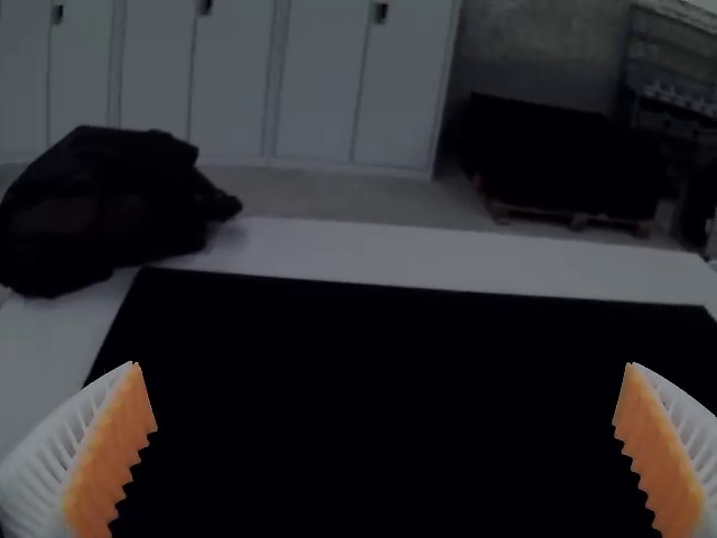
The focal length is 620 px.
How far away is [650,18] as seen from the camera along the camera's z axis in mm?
3689

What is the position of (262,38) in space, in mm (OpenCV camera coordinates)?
(-729, -1371, 3205)

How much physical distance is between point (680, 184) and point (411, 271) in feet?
11.79

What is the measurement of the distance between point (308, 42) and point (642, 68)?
2338mm

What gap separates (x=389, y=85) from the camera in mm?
3424

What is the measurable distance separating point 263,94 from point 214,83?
1.011ft

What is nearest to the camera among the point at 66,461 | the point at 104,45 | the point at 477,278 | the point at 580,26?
the point at 66,461

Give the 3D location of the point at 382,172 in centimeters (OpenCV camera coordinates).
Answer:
(-5.0, -64.9, 368.2)

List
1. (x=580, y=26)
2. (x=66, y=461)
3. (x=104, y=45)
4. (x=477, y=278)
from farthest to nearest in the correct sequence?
(x=580, y=26) → (x=104, y=45) → (x=477, y=278) → (x=66, y=461)

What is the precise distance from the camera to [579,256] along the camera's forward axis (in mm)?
1191

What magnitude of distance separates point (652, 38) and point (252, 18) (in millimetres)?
2759

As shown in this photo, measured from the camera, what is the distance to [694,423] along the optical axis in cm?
10.2

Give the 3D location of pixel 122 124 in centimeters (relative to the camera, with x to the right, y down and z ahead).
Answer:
(-164.9, -95.3, 335.8)

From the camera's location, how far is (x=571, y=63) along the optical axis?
12.720 feet

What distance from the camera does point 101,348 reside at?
701 millimetres

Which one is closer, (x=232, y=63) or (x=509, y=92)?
(x=232, y=63)

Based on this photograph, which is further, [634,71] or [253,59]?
[634,71]

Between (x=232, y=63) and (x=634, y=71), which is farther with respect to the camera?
(x=634, y=71)

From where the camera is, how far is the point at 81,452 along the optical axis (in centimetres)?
9.3

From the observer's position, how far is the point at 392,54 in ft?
10.91

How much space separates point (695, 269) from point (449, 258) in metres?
0.59

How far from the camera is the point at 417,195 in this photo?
3.48 meters

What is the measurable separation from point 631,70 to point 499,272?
3486mm
